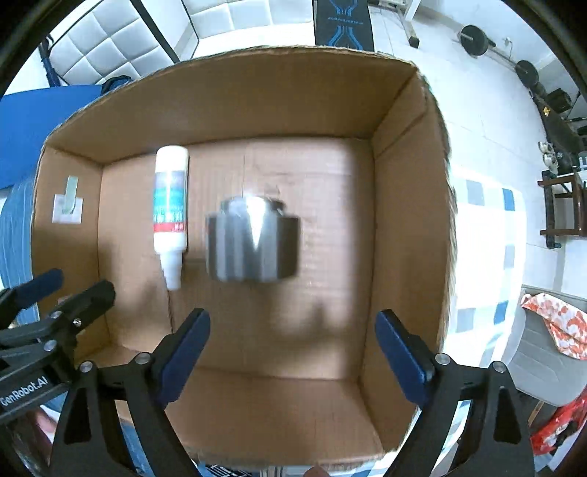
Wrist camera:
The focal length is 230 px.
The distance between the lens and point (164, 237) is 18.0 cm.
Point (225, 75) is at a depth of 10.2 cm.
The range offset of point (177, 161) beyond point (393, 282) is 3.3 cm.
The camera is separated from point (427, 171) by 10.2 cm.
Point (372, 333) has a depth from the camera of 18.4 cm.
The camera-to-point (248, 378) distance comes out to 19.7 cm.
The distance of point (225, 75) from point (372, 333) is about 22.7 cm.
